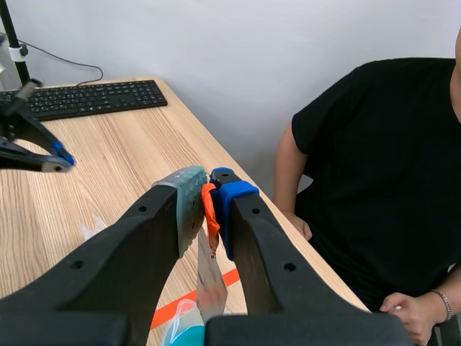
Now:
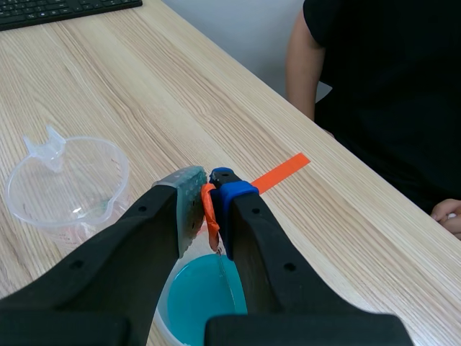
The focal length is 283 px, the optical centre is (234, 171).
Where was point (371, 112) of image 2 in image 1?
[338, 212]
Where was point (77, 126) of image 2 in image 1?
[108, 207]
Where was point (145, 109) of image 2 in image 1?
hidden
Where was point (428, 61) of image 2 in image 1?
[379, 183]
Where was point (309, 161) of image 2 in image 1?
hidden
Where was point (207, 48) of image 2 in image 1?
[213, 148]
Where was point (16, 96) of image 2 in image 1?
[65, 177]
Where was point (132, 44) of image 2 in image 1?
[156, 139]
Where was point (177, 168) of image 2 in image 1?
hidden
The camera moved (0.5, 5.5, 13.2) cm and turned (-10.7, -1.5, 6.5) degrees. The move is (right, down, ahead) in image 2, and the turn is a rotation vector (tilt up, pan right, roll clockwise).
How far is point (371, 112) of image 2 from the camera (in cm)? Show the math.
Match in image 1: (338, 212)
Lens distortion: small
With the camera's turn undone = (338, 212) rotated by (10.7, 1.5, -6.5) degrees = (347, 147)
Shift in y = 147 − 112 = 35 px
Pixels from centre = 147 − 171 = -24 px
Depth = (focal length × move down − pixels from centre × move ahead) ÷ shift = (283 × 5.5 − (-24) × 13.2) ÷ 35 = (1556.5 − (-316.8)) ÷ 35 = 1873.3 ÷ 35 = 53.5 cm
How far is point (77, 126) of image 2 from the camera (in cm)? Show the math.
Match in image 1: (108, 207)
Lens distortion: small
With the camera's turn undone = (108, 207) rotated by (10.7, 1.5, -6.5) degrees = (120, 167)
Shift in x = 120 − 77 = 43 px
Pixels from centre = 120 − 234 = -114 px
Depth = (focal length × move right − pixels from centre × move ahead) ÷ shift = (283 × 0.5 − (-114) × 13.2) ÷ 43 = (141.5 − (-1504.8)) ÷ 43 = 1646.3 ÷ 43 = 38.3 cm
